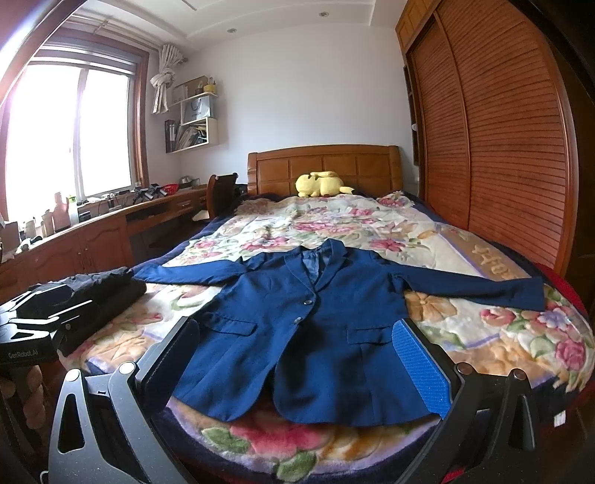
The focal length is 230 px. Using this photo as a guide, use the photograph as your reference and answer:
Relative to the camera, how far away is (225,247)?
96.7cm

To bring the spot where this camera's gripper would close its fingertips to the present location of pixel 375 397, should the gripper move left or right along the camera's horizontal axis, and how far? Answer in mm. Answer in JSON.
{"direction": "right", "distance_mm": 95}

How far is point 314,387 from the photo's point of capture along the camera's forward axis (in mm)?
240

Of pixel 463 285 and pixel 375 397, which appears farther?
pixel 463 285

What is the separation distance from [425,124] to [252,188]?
1.586m

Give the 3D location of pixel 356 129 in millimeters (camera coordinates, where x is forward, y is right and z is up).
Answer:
(1845, 565, 1146)

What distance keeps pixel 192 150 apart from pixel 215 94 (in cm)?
65.2

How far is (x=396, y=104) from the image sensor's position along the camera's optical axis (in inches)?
66.28

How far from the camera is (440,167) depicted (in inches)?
48.05

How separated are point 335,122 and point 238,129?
3.095ft

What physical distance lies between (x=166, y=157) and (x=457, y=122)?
2443mm

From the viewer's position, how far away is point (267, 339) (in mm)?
364

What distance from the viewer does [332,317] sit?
1.394ft

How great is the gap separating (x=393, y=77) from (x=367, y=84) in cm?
29.3

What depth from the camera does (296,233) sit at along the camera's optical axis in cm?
106.3

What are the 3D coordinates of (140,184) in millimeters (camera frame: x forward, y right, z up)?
(1612, -1365, 605)

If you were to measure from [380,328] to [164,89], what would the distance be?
243.7 cm

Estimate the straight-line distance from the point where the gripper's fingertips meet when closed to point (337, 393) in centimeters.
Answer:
16.5

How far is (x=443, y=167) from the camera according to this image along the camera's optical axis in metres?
1.170

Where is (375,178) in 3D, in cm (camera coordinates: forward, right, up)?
(187.3, 70.7, 65.7)

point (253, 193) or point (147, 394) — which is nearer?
point (147, 394)

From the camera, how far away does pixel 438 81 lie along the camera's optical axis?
896mm

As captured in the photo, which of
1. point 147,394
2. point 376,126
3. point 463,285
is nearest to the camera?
point 147,394

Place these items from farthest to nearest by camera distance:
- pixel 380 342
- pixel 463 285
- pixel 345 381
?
1. pixel 463 285
2. pixel 380 342
3. pixel 345 381

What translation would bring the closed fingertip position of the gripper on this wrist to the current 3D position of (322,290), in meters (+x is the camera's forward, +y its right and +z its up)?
(0.405, 0.062, -0.051)

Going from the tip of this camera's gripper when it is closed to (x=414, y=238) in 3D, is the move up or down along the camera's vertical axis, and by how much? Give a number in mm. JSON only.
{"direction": "up", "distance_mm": 93}

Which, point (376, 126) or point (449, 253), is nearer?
point (449, 253)
